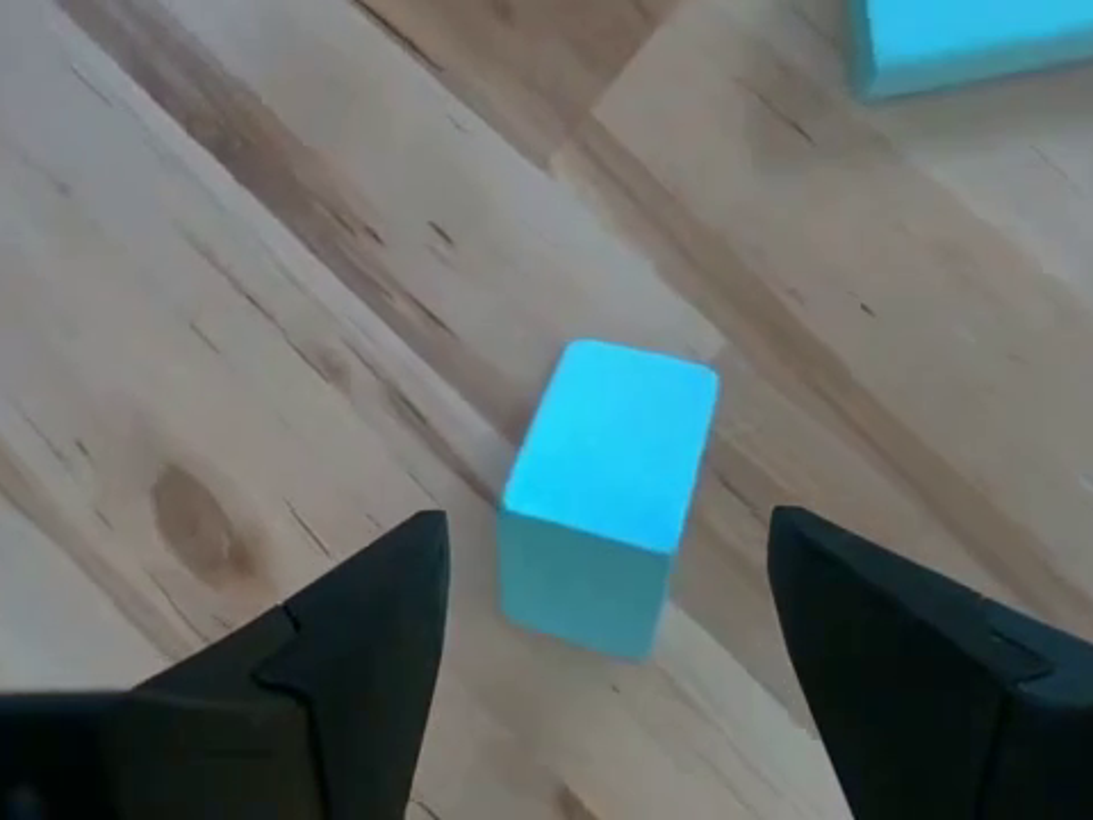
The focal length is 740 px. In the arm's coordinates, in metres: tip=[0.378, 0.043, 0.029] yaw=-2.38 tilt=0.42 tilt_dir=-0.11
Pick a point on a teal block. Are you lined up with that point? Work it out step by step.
Teal block: pixel (606, 488)
Spot straight below the gripper: (630, 524)
Gap right in the image: about -0.005 m
Gap up in the image: about 0.005 m
Image right, in the arm's axes = (cos(yaw), sin(yaw)) = (cos(-2.38), sin(-2.38)) = (-0.724, -0.690)
Image up, in the arm's axes = (-sin(yaw), cos(yaw)) = (0.690, -0.724)
Move = gap right * image right + gap up * image up = -0.005 * (-0.724, -0.690) + 0.005 * (0.690, -0.724) = (0.007, 0.000) m
Goal = tip + move = (0.378, 0.043) + (0.007, 0.000) = (0.385, 0.043) m
Distance to move = sqrt(0.007^2 + 0.000^2) = 0.007 m
Lined up (within 0.02 m)? 0.007 < 0.02, so yes
